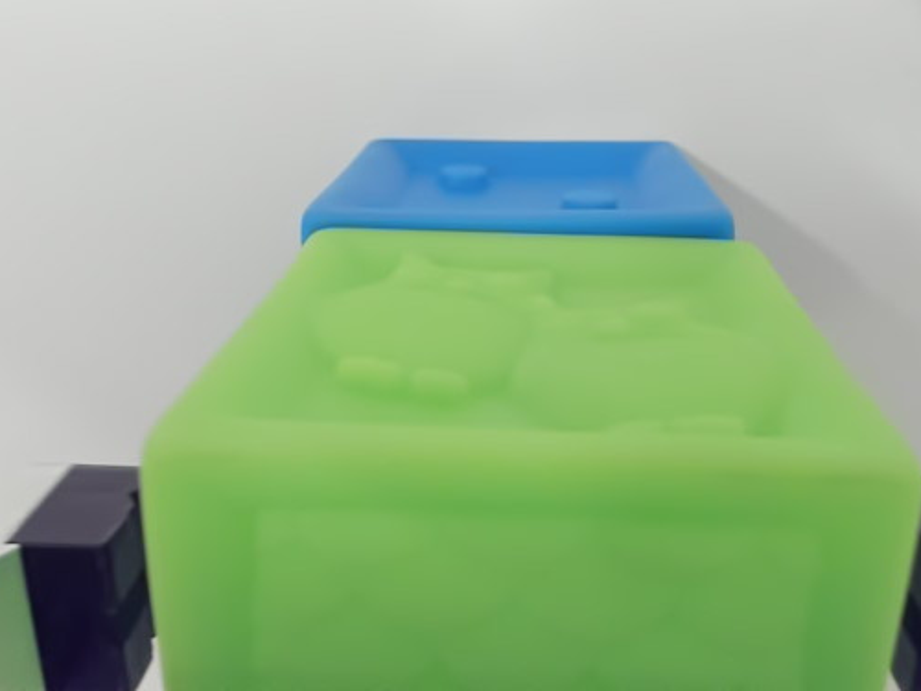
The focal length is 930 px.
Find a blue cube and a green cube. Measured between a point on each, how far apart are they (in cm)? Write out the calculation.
Blue cube: pixel (419, 192), depth ≈ 12.9 cm
Green cube: pixel (479, 461), depth ≈ 6.6 cm
Offset across the image ≈ 2.6 cm
Depth offset = 12.9 − 6.6 = 6.3 cm
Total distance = √(offset across the image² + depth offset²) = √(2.6² + 6.3²) = 6.8 cm
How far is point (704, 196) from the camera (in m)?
0.120
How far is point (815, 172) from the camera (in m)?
0.163
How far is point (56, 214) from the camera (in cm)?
16.4
